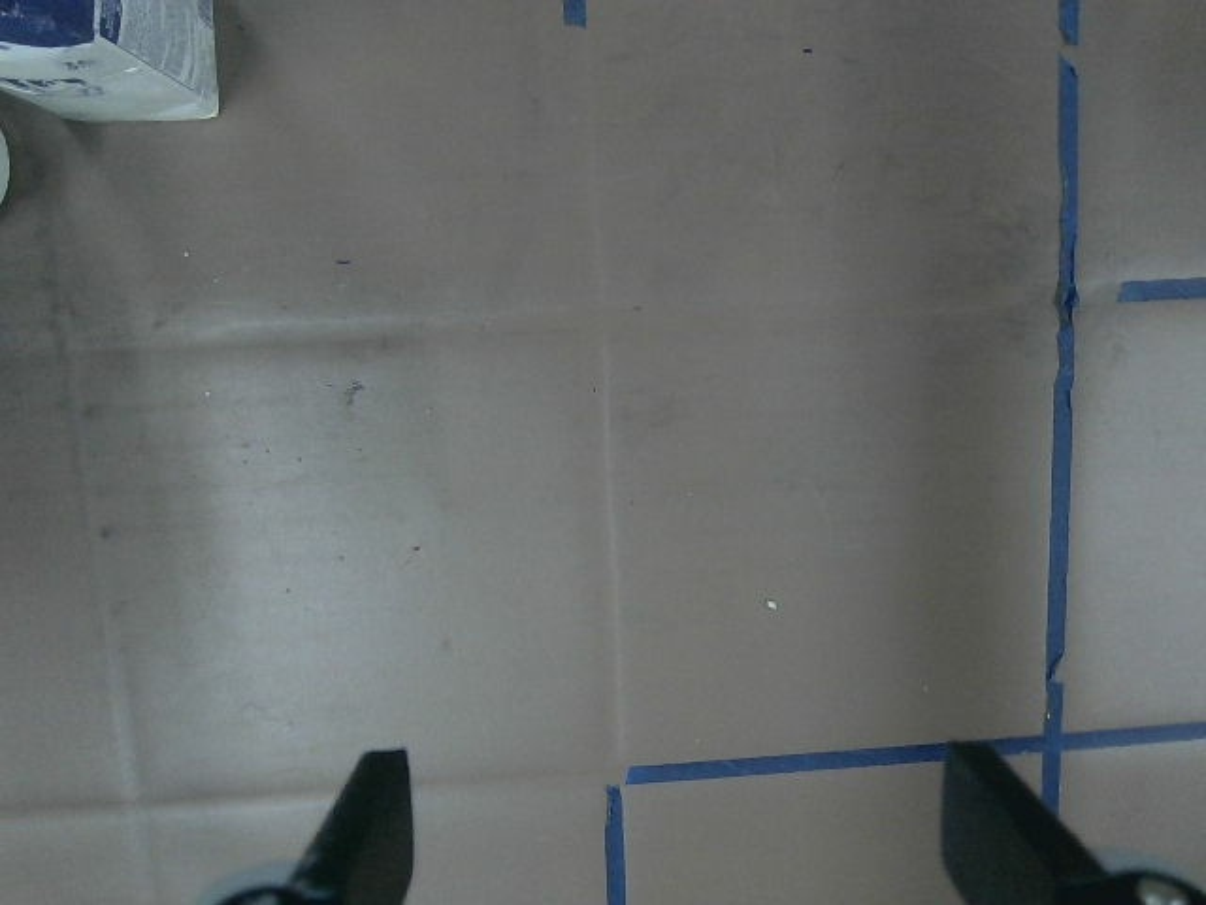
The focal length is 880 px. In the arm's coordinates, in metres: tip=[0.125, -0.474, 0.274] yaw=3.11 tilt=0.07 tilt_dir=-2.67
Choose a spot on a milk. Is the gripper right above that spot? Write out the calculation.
Milk: pixel (106, 48)
Where the gripper would land: (601, 531)
Gap right in the picture ≈ -0.174 m
Gap up in the picture ≈ 0.193 m
Picture right, in the arm's axes = (cos(yaw), sin(yaw)) = (cos(3.11), sin(3.11)) = (-1.000, 0.032)
Picture up, in the arm's axes = (-sin(yaw), cos(yaw)) = (-0.032, -1.000)
Move = gap right * picture right + gap up * picture up = -0.174 * (-1.000, 0.032) + 0.193 * (-0.032, -1.000) = (0.168, -0.199) m
New position = tip + move = (0.125, -0.474) + (0.168, -0.199) = (0.293, -0.673) m
Distance to move = sqrt(0.168^2 + (-0.199)^2) = 0.260 m
Lined up (within 0.02 m)? 0.260 >= 0.02, so no
